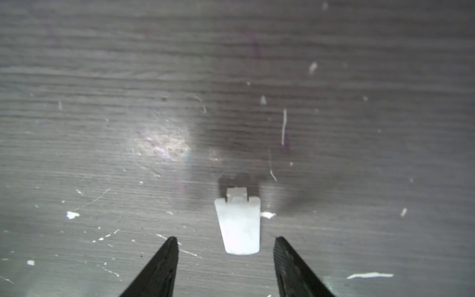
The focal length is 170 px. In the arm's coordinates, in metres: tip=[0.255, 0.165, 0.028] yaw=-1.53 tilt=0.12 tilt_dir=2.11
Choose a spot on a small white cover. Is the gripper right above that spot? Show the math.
Small white cover: at (239, 226)
Going straight down, the gripper lands at: (227, 225)
Offset right in the image ≈ 0.007 m
Offset up in the image ≈ -0.002 m
Image right, in the arm's axes = (cos(yaw), sin(yaw)) = (cos(-1.53), sin(-1.53)) = (0.041, -0.999)
Image up, in the arm's axes = (-sin(yaw), cos(yaw)) = (0.999, 0.041)
Move = offset right × image right + offset up × image up = 0.007 × (0.041, -0.999) + (-0.002) × (0.999, 0.041) = (-0.002, -0.007) m
New position = tip + move = (0.255, 0.165) + (-0.002, -0.007) = (0.253, 0.158) m
Distance to move = √((-0.002)² + (-0.007)²) = 0.007 m
Lined up (within 0.02 m)? 0.007 < 0.02, so yes
